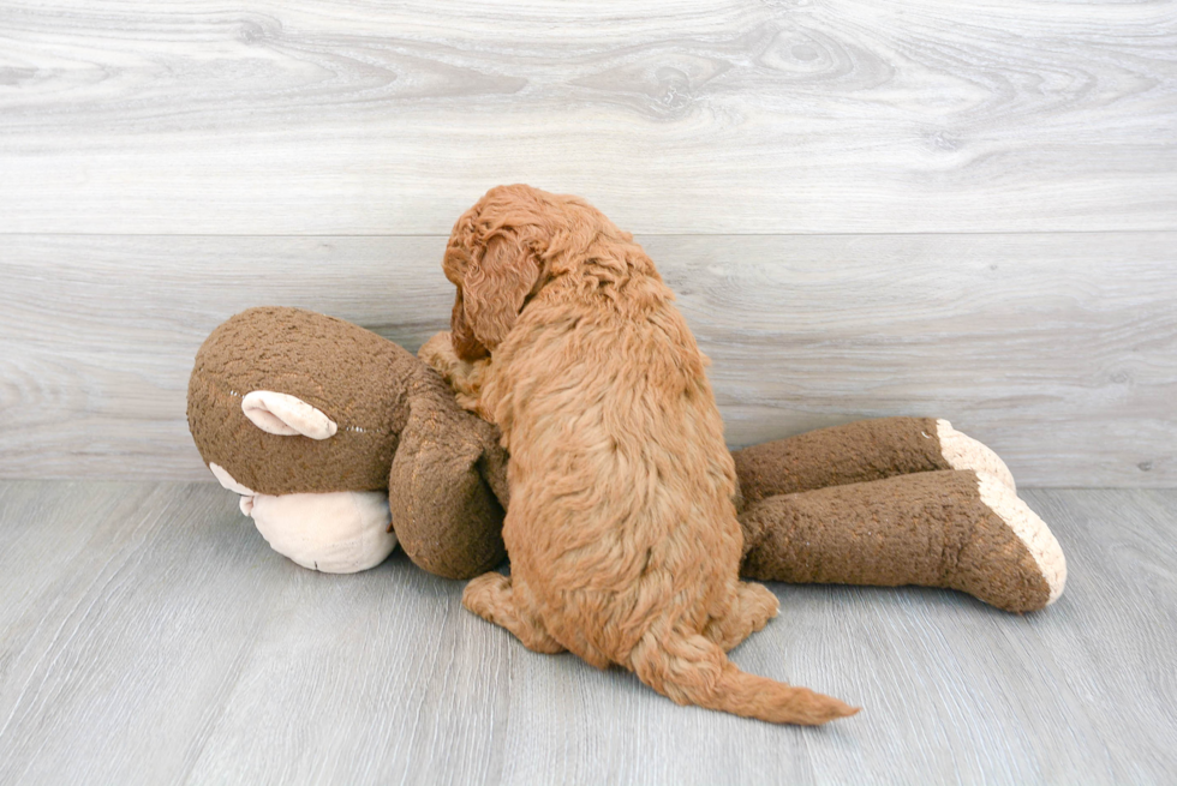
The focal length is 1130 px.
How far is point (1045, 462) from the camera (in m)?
0.897
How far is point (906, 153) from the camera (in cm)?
80.6
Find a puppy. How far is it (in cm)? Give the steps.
Position in the image: (605, 456)
Opposite edges: (497, 190), (703, 705)
Span in pixels = sqrt((703 - 497)**2 + (705 - 190)**2) = 555 px
Actual span ~ 33.2 cm
Depth = focal length * actual span / span in pixels = 1130 * 33.2 / 555 = 67.6 cm
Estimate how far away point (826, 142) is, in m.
0.802
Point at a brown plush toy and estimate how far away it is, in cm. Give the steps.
Position in the image: (453, 477)
Opposite edges: (189, 417), (1059, 549)
Span in pixels = sqrt((1059 - 189)**2 + (549 - 417)**2) = 880 px
Actual span ~ 58.6 cm
Depth = focal length * actual span / span in pixels = 1130 * 58.6 / 880 = 75.2 cm
